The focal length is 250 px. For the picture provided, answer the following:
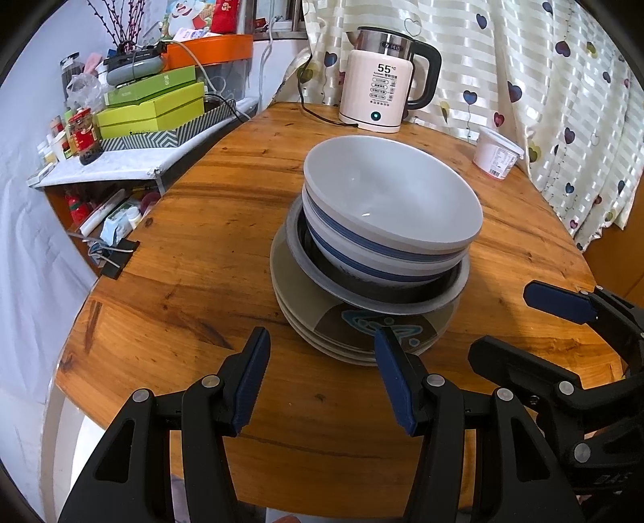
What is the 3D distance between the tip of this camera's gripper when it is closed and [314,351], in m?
0.042

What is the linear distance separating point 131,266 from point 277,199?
6.92 inches

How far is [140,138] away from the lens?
0.349m

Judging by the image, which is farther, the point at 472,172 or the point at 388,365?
the point at 472,172

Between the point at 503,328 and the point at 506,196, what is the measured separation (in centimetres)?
33.0

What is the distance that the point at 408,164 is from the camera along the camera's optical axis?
16.6 cm

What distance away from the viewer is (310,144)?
14.69 inches

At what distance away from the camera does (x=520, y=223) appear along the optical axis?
1.027ft

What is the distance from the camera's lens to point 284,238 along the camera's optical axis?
0.604 ft

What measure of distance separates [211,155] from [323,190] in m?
0.299

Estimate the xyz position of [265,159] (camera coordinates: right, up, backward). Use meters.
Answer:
(-0.080, 0.160, -0.327)

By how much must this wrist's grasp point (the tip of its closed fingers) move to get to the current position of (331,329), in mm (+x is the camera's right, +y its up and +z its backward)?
(7, -1, -15)

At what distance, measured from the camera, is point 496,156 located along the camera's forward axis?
1.232 feet

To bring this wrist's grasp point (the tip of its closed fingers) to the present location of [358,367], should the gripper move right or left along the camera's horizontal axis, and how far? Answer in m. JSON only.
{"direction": "right", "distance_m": 0.026}

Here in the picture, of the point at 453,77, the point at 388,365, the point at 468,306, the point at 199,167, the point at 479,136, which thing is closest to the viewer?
the point at 388,365

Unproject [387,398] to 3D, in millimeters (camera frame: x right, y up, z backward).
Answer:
(46, -88, -148)

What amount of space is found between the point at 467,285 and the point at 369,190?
139 millimetres

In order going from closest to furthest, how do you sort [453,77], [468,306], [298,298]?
1. [298,298]
2. [468,306]
3. [453,77]

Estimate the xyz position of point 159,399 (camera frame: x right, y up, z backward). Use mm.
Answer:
(-58, -46, -66)

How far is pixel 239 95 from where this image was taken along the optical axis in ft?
1.879

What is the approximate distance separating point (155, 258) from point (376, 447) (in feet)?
0.802

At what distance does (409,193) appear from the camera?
17.2 cm

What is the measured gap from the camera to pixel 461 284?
0.135m

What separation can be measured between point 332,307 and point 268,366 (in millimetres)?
60

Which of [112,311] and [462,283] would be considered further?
[112,311]

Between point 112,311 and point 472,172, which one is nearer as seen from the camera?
point 112,311

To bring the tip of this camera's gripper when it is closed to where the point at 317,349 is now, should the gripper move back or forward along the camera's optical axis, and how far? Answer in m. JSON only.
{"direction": "forward", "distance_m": 0.037}
